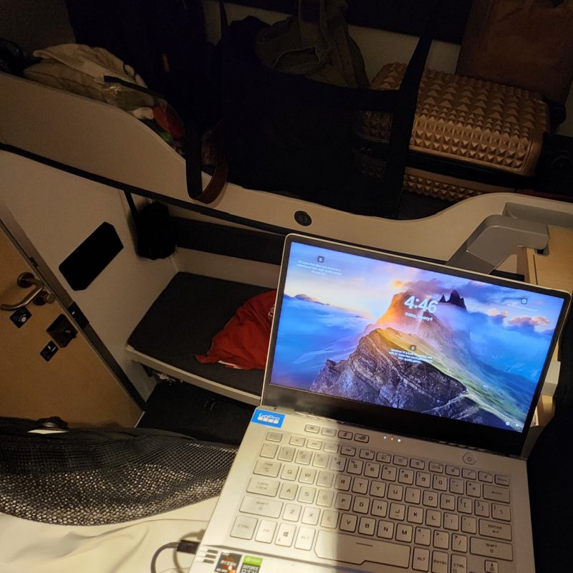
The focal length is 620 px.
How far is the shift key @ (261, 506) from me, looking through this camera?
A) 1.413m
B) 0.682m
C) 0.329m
B
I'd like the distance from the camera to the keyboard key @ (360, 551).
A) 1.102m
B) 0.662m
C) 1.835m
B
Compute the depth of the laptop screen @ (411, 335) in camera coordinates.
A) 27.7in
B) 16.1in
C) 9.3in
A
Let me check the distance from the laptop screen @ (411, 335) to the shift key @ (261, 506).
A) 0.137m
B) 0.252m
B
